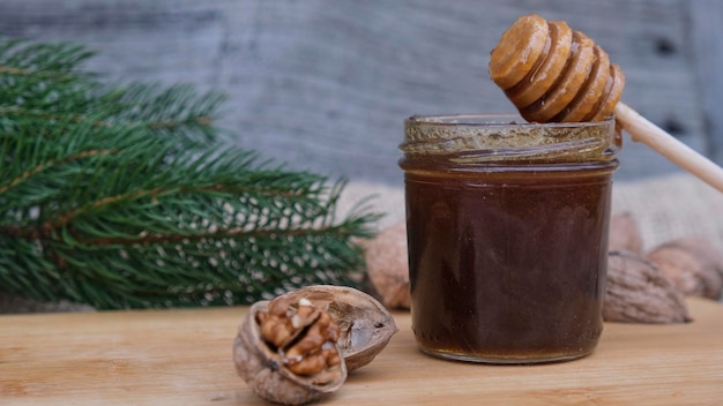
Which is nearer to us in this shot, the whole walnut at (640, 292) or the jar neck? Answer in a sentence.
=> The jar neck is in front.
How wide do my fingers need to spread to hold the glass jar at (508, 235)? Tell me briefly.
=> About 2.5 inches, judging by the image.
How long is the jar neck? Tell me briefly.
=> Best guess, 2.7 inches.
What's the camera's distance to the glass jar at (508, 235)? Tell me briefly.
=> Roughly 18.1 inches from the viewpoint.
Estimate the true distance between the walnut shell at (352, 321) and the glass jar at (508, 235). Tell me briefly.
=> roughly 2.2 inches
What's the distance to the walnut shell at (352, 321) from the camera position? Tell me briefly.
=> Looks like 18.0 inches.
